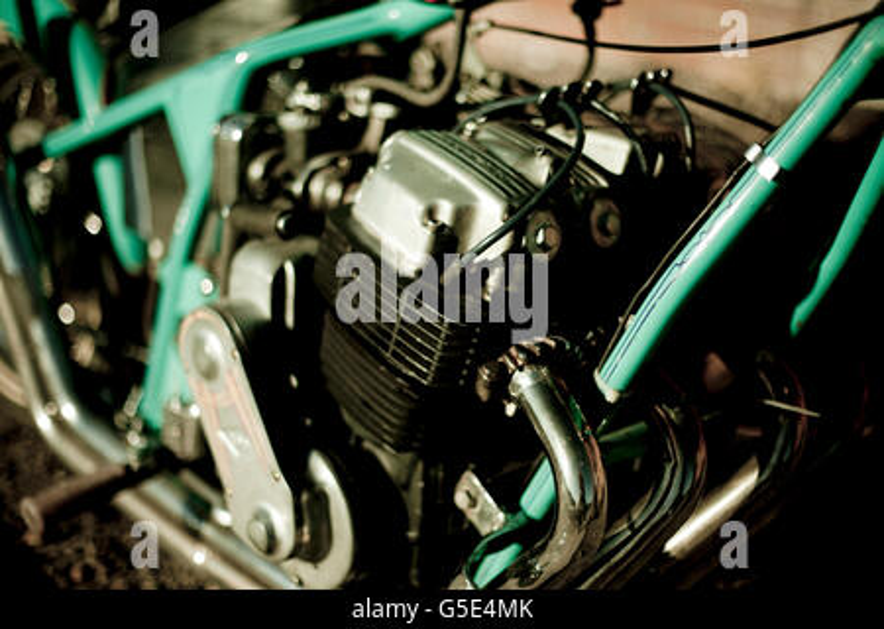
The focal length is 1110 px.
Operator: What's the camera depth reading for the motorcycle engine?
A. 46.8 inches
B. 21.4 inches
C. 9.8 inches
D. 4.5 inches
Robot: A
